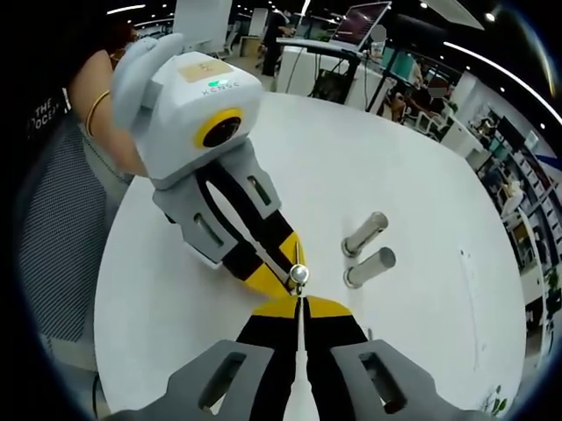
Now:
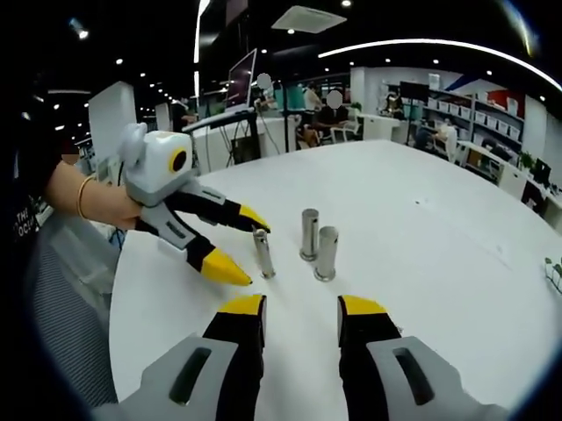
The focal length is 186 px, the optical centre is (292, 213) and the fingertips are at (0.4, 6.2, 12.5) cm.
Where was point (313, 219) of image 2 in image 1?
[378, 229]
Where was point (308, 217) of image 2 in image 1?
[375, 225]
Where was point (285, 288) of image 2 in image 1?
[312, 277]
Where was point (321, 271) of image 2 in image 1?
[352, 277]
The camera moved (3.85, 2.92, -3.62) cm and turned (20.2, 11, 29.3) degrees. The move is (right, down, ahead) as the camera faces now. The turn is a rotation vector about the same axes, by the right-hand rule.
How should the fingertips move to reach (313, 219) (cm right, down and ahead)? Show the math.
Same point in image 1: (378, 229)
Lens distortion: too large to triangulate
Estimated depth ≈ 20.0 cm
Right of the camera = (x - centre x) · depth / focal length = (313 - 292) · 20.0 / 186 = 2.3 cm
Down from the camera = (y - centre y) · depth / focal length = (219 - 213) · 20.0 / 186 = 0.6 cm
Offset = (right, down, depth) - fingertips = (2.3, 0.6, 20.0) - (0.4, 6.2, 12.5) = (1.9, -5.6, 7.5) cm
Would closing now pinch that exact spot? no
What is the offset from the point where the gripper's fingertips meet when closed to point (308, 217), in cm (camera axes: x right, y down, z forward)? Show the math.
Same point in image 1: (375, 225)
Lens distortion: too large to triangulate
Estimated depth ≈ 20.0 cm
Right of the camera = (x - centre x) · depth / focal length = (308 - 292) · 20.0 / 186 = 1.7 cm
Down from the camera = (y - centre y) · depth / focal length = (217 - 213) · 20.0 / 186 = 0.4 cm
Offset = (right, down, depth) - fingertips = (1.7, 0.4, 20.0) - (0.4, 6.2, 12.5) = (1.3, -5.8, 7.5) cm
Would closing now pinch that exact spot? no
